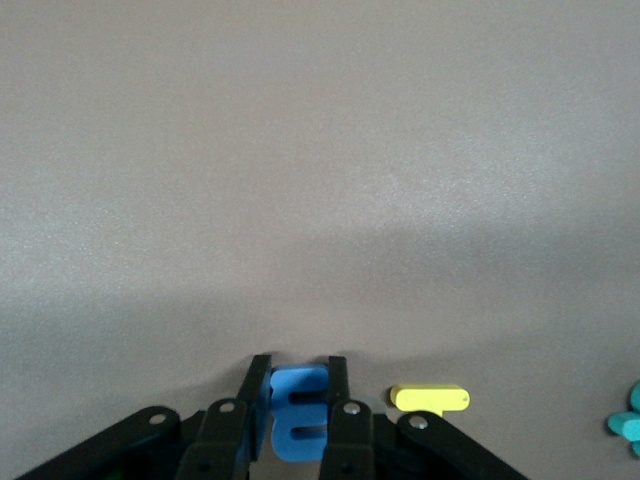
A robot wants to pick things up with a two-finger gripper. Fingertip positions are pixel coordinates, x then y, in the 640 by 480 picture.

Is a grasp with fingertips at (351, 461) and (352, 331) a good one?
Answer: No

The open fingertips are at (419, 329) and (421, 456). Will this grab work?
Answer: Yes

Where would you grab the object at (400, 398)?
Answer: [[423, 428], [426, 355]]

